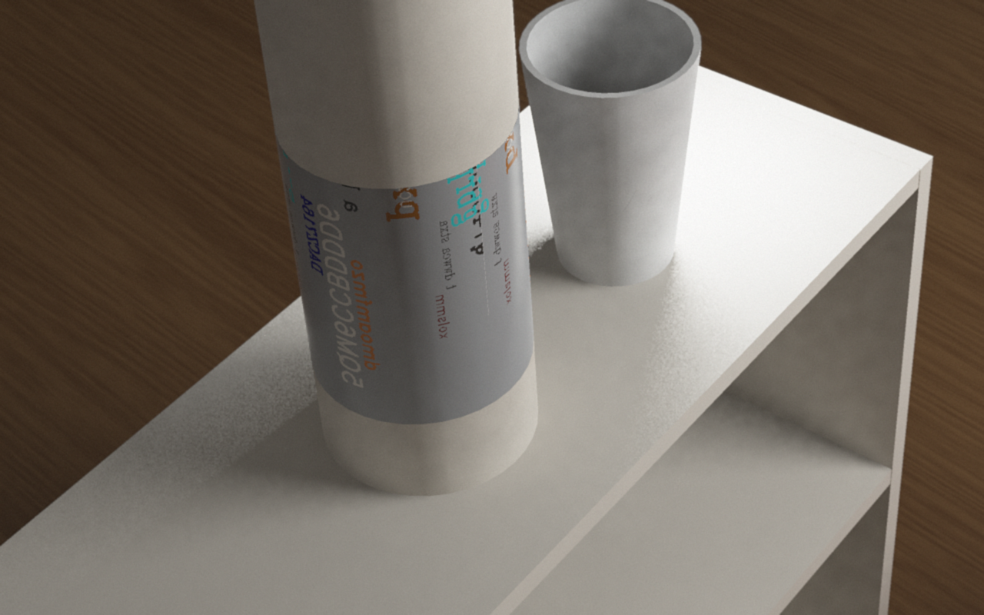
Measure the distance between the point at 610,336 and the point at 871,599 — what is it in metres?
0.350

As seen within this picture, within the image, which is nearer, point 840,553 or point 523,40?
point 523,40

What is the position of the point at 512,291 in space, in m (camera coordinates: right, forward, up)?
(0.008, 0.798, 0.006)

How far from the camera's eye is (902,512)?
53.52 inches

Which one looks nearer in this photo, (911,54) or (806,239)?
(806,239)

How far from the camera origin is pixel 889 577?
1.172m

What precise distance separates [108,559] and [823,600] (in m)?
0.510

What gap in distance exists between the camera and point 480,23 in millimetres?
711

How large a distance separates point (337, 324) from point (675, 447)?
37.3cm

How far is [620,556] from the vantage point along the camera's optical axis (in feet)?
3.518

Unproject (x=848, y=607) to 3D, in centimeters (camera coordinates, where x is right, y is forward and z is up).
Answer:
(19.9, 119.6, -16.7)

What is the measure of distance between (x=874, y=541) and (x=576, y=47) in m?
0.376

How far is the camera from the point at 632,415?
2.847 feet

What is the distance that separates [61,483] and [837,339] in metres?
0.585

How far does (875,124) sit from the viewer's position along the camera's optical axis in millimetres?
1657

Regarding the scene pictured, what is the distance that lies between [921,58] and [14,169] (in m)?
0.724

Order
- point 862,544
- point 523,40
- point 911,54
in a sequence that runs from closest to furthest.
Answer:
1. point 523,40
2. point 862,544
3. point 911,54

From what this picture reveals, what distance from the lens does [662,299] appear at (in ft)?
3.013

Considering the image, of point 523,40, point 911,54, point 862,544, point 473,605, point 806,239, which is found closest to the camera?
point 473,605

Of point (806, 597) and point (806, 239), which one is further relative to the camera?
point (806, 597)

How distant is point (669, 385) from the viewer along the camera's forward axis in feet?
2.884

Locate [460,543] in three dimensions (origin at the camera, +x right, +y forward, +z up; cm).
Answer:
(-1.2, 82.2, -9.0)

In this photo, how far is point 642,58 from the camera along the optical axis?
911 millimetres
